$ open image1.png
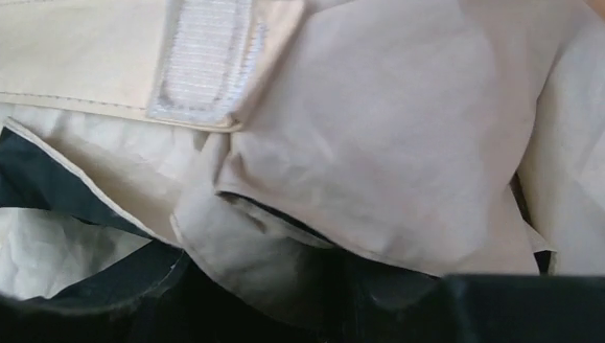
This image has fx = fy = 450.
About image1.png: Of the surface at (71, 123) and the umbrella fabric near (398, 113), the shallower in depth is the umbrella fabric near (398, 113).
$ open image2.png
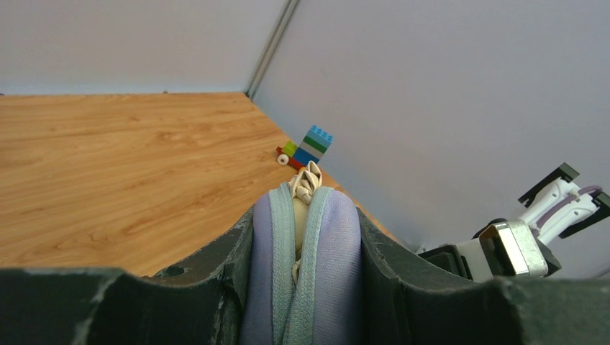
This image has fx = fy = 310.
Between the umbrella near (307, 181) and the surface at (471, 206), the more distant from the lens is the surface at (471, 206).
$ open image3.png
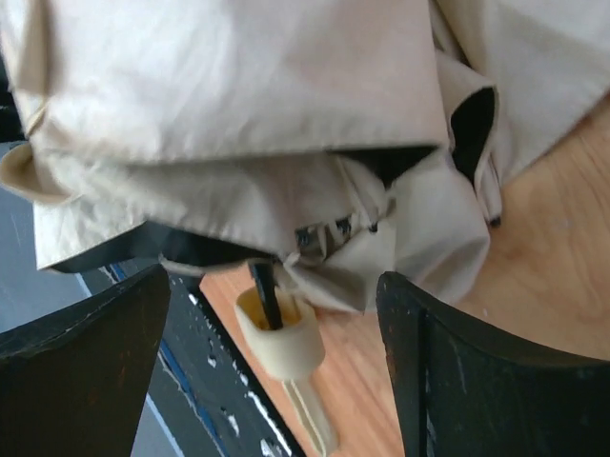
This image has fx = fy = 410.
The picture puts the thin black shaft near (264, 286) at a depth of 16.3 cm.
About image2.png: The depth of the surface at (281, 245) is 9.8 cm.
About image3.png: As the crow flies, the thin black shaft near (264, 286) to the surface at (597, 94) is 12.4 cm.
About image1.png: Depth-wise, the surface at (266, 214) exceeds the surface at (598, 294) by 5.6 cm.
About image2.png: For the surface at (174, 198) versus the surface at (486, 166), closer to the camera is the surface at (174, 198).
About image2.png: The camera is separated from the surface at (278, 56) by 97.2 cm.
